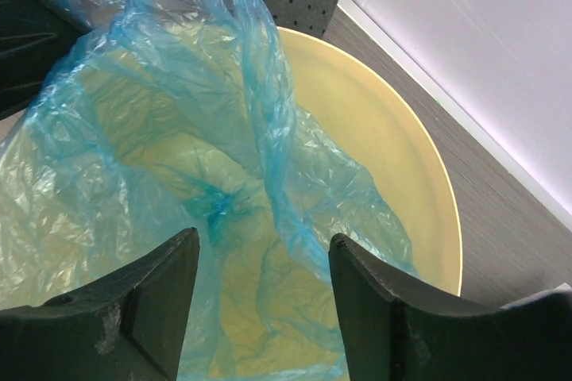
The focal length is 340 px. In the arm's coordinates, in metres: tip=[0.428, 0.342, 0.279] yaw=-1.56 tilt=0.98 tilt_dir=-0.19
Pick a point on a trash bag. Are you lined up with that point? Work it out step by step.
Trash bag: at (171, 78)
Where the gripper would land, going straight down: (207, 229)
Gap right in the image: about -0.040 m
Gap up in the image: about 0.073 m
Image right, in the arm's axes = (cos(yaw), sin(yaw)) = (cos(-1.56), sin(-1.56)) = (0.011, -1.000)
Image up, in the arm's axes = (-sin(yaw), cos(yaw)) = (1.000, 0.011)
Move = gap right * image right + gap up * image up = -0.040 * (0.011, -1.000) + 0.073 * (1.000, 0.011) = (0.073, 0.041) m
Target = tip + move = (0.428, 0.342) + (0.073, 0.041) = (0.501, 0.383) m
Length of the move = sqrt(0.073^2 + 0.041^2) = 0.084 m
Lined up (within 0.02 m)? 0.084 >= 0.02, so no
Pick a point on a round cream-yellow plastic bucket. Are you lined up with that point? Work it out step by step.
Round cream-yellow plastic bucket: at (368, 119)
Where the gripper would land, going straight down: (207, 229)
Gap right in the image: about 0.073 m
Gap up in the image: about 0.066 m
Image right, in the arm's axes = (cos(yaw), sin(yaw)) = (cos(-1.56), sin(-1.56)) = (0.011, -1.000)
Image up, in the arm's axes = (-sin(yaw), cos(yaw)) = (1.000, 0.011)
Move = gap right * image right + gap up * image up = 0.073 * (0.011, -1.000) + 0.066 * (1.000, 0.011) = (0.067, -0.072) m
Target = tip + move = (0.428, 0.342) + (0.067, -0.072) = (0.495, 0.270) m
Length of the move = sqrt(0.067^2 + (-0.072)^2) = 0.098 m
Lined up (within 0.02 m)? 0.098 >= 0.02, so no
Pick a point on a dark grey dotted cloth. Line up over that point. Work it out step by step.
Dark grey dotted cloth: at (299, 15)
Where the gripper would land, going straight down: (207, 229)
Gap right in the image: about 0.092 m
Gap up in the image: about 0.228 m
Image right, in the arm's axes = (cos(yaw), sin(yaw)) = (cos(-1.56), sin(-1.56)) = (0.011, -1.000)
Image up, in the arm's axes = (-sin(yaw), cos(yaw)) = (1.000, 0.011)
Move = gap right * image right + gap up * image up = 0.092 * (0.011, -1.000) + 0.228 * (1.000, 0.011) = (0.229, -0.089) m
Target = tip + move = (0.428, 0.342) + (0.229, -0.089) = (0.657, 0.253) m
Length of the move = sqrt(0.229^2 + (-0.089)^2) = 0.246 m
Lined up already (within 0.02 m)? 0.246 >= 0.02, so no
